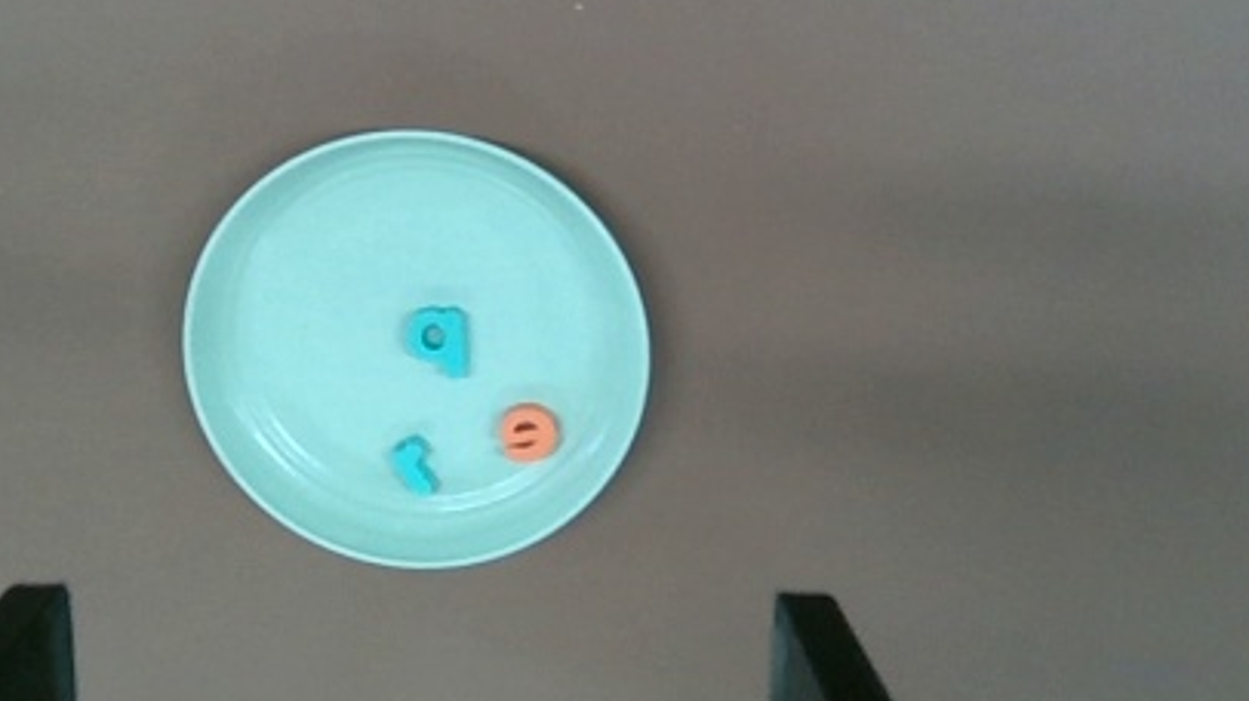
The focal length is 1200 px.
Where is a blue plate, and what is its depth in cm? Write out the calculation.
Pixel: (386, 225)
Edge pixels: (186, 350), (647, 350)
Apparent size = 647 - 186 = 461 px
Actual size: about 19.8 cm
Depth = focal length * actual size / apparent size = 1200 * 19.8 / 461 = 51.5 cm
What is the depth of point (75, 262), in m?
0.530
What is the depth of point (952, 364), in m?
0.510
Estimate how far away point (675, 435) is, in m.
0.527
